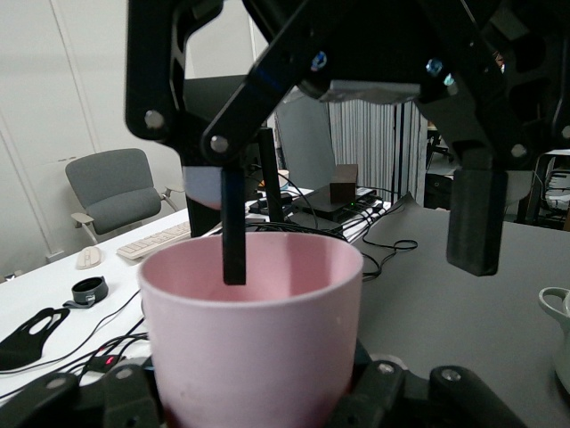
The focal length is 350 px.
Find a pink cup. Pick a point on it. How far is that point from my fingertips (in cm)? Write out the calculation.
Where the fingertips would meet: pixel (266, 348), depth ≈ 16.4 cm
Pink cup: pixel (256, 354), depth ≈ 8.5 cm
Forward = object depth − fingertip depth = 8.5 − 16.4 = -7.9 cm
Right of the fingertips ≈ 0.2 cm
Down from the fingertips ≈ -2.9 cm
Total distance = √(forward² + right² + down²) = √((-7.9)² + 0.2² + (-2.9)²) = 8.4 cm
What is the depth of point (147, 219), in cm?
215.5
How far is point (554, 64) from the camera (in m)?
0.14
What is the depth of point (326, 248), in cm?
13.4
